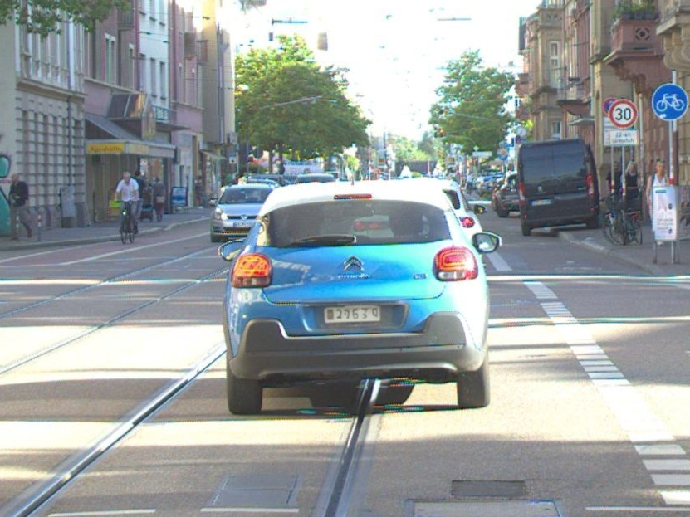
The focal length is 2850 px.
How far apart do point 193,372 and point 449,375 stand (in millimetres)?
5173

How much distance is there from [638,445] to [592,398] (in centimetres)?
308

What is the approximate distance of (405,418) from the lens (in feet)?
58.9

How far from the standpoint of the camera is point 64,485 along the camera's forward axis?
1422cm

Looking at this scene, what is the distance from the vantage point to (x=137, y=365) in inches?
919

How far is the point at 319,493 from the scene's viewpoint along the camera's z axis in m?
13.8

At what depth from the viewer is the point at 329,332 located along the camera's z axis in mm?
17387

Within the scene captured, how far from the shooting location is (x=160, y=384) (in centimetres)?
2127

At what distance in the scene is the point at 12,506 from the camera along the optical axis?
13437mm

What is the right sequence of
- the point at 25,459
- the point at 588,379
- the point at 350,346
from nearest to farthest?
the point at 25,459
the point at 350,346
the point at 588,379

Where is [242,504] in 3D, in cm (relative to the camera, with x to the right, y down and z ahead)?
(-47, 114, 1333)

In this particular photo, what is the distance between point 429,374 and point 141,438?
1.82 m

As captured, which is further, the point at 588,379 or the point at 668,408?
the point at 588,379

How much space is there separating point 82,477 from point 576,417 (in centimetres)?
412

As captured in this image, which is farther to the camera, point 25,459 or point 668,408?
point 668,408

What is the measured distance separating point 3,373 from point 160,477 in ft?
26.9

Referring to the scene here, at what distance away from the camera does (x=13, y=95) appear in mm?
79629

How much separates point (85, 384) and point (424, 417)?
425cm

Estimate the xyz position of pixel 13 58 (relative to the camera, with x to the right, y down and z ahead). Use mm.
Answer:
(-9229, -5534, 79545)

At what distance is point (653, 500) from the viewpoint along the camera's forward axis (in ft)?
43.9

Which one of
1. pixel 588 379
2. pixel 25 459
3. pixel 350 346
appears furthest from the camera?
pixel 588 379

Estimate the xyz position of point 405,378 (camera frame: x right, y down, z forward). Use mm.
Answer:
(381, 752, 17933)
